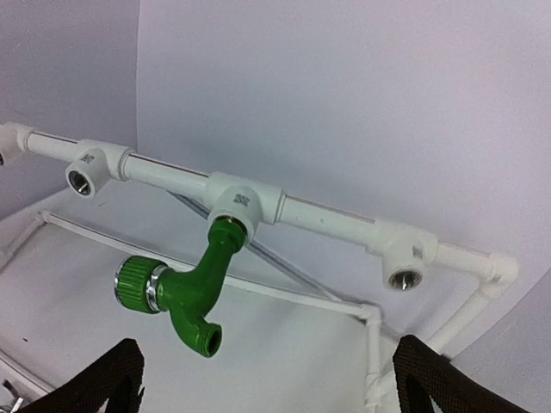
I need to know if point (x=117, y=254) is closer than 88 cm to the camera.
Yes

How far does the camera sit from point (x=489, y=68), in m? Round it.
Depth: 0.31 m.

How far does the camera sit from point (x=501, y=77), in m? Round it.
About 0.31 m.

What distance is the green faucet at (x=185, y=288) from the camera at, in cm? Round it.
17 cm, roughly.

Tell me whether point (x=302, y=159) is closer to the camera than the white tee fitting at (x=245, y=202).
No

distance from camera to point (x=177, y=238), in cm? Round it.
Estimated at 72 cm.

